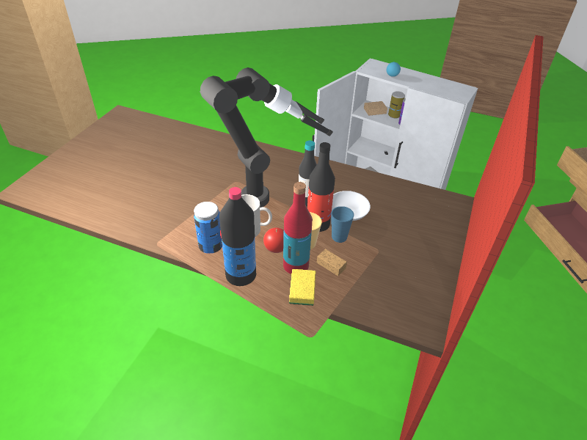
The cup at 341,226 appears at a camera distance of 1.42 meters.
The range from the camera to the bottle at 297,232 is 1.26 meters.
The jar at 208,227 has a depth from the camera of 1.35 meters.
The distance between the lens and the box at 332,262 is 1.38 meters.
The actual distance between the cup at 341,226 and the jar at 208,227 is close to 0.39 meters.
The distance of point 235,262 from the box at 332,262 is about 0.29 meters.
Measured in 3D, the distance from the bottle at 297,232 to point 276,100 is 0.44 meters.
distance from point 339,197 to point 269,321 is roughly 0.77 meters
